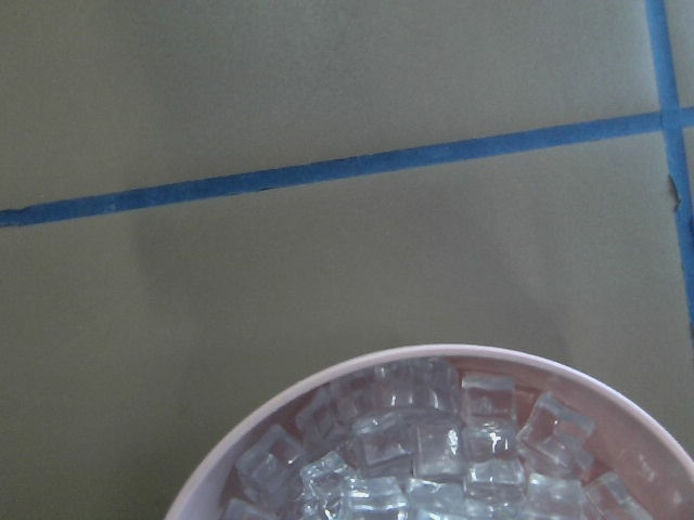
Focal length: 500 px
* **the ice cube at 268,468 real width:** 0.031 m
